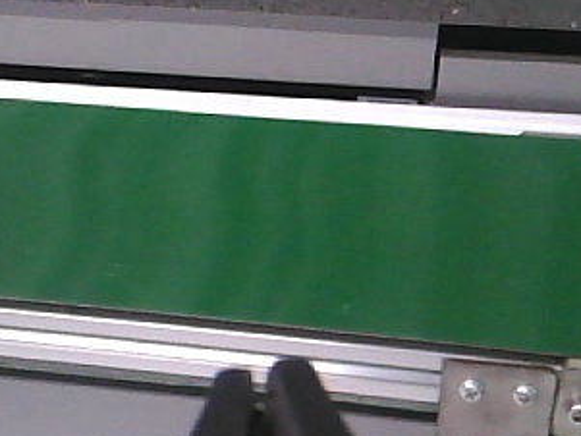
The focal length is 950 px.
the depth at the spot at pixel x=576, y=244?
Close to 34.4 centimeters.

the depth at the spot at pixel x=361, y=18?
Close to 57.4 centimeters.

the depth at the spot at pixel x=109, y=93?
Close to 61.7 centimeters.

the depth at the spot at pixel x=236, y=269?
Close to 32.6 centimeters.

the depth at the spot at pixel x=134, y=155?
Close to 39.6 centimeters.

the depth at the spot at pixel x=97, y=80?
Close to 63.2 centimeters.

